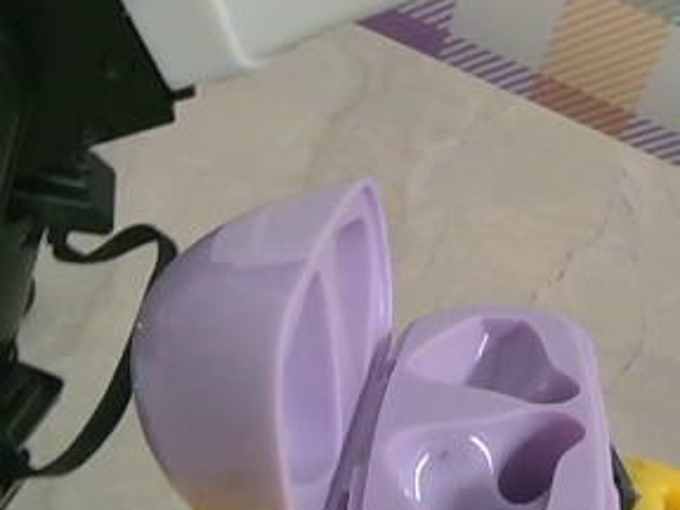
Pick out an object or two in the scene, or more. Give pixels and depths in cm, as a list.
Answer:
- lid (267,367): 6.4 cm

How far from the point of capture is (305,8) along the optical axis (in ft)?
0.630

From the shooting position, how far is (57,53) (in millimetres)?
184

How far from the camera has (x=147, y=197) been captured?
54.8 centimetres

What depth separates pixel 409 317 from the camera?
20.24 inches

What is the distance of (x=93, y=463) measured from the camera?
0.419 meters

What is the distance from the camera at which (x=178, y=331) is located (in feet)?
0.227

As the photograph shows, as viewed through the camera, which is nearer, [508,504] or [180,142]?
[508,504]

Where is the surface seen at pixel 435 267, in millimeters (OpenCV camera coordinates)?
(57, 7, 549)

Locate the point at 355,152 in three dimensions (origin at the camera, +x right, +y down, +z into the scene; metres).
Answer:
(0.011, -0.068, 0.618)

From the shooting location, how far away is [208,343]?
67 millimetres

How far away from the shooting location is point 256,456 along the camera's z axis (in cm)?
6.5

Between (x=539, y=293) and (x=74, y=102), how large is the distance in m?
0.399

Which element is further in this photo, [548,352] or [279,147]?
[279,147]

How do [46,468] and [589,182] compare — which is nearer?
[46,468]

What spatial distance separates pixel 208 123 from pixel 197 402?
55.6 cm
